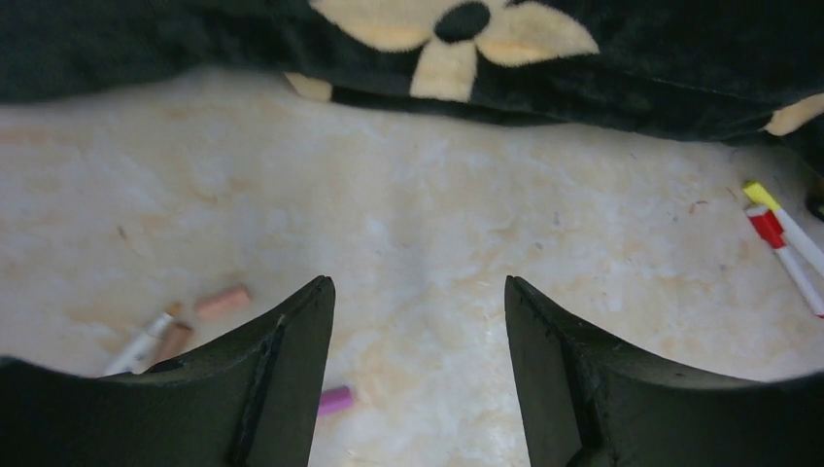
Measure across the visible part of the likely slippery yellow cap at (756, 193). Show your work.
Actual span ≈ 3.3 cm
Edge pixels: (746, 183), (774, 211)
Span in pixels = sqrt((774 - 746)^2 + (211 - 183)^2) = 40 px
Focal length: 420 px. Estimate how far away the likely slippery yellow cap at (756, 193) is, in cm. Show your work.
Distance = focal length * actual span / span in pixels = 420 * 3.3 / 40 = 34.6 cm
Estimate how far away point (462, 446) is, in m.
0.275
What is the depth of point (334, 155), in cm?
28.5
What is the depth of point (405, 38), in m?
0.218
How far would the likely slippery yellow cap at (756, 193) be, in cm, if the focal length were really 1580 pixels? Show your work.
Distance = focal length * actual span / span in pixels = 1580 * 3.3 / 40 = 130.3 cm
